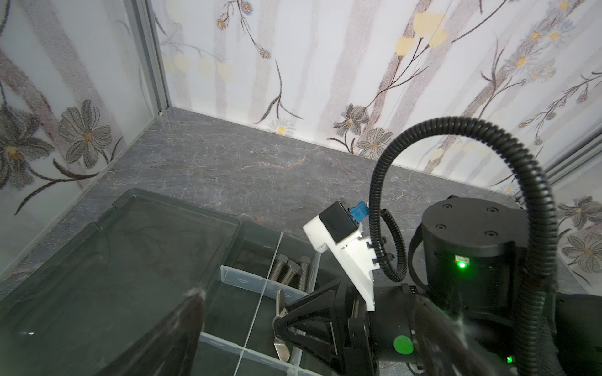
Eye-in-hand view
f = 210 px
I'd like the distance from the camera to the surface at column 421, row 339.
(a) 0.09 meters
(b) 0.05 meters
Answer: a
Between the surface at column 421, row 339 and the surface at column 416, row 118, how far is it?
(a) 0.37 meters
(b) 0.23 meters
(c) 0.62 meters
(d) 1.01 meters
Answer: c
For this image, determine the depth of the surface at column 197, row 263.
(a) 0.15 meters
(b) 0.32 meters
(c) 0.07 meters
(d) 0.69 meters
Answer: b
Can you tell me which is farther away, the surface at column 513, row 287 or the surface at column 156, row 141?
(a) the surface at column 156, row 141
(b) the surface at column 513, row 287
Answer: a
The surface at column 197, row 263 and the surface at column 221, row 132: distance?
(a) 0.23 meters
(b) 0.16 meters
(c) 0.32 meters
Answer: c
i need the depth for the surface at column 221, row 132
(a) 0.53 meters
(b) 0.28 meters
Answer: a
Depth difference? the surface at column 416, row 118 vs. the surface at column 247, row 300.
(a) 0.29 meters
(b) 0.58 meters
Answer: a
